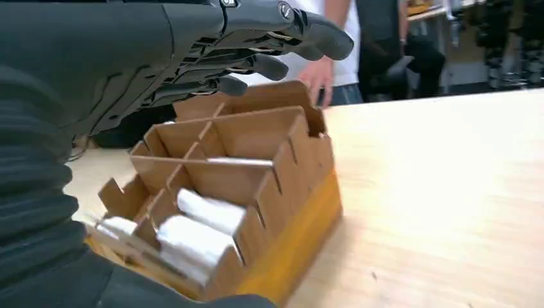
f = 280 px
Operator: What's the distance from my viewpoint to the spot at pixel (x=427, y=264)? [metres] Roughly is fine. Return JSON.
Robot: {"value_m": 0.20}
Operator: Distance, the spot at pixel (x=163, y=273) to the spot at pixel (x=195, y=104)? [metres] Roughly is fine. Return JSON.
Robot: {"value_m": 0.19}
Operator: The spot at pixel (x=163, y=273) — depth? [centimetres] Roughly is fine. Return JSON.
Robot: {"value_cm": 17}
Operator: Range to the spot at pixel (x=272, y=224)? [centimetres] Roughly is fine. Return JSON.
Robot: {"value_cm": 18}
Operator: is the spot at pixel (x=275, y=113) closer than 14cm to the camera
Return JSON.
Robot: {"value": false}
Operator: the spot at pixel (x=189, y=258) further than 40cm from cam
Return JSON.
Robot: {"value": false}
